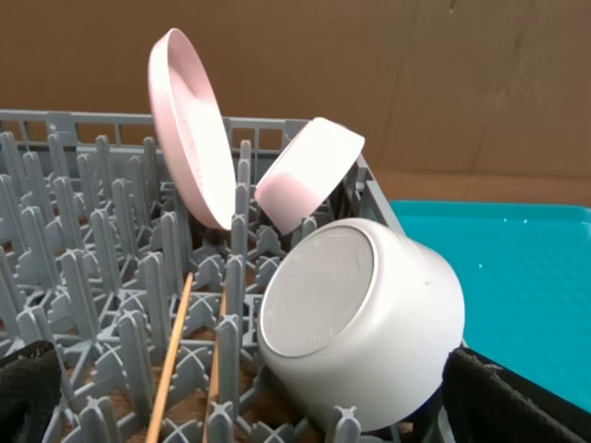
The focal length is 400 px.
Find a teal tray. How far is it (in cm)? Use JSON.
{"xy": [546, 260], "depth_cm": 39.4}
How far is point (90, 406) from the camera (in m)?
0.163
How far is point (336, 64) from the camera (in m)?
0.536
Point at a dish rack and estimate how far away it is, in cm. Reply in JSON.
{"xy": [35, 244], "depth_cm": 32.7}
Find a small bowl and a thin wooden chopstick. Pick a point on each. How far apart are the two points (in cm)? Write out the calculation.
Small bowl: pixel (363, 318), depth ~ 17.7 cm
Thin wooden chopstick: pixel (163, 379), depth ~ 25.6 cm
Difference across the image ~ 12.2 cm
Depth difference = 25.6 - 17.7 = 7.9 cm
Straight-line distance = sqrt(difference across the image**2 + depth difference**2) = sqrt(12.2**2 + 7.9**2) = 14.5 cm
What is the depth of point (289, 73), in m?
0.545
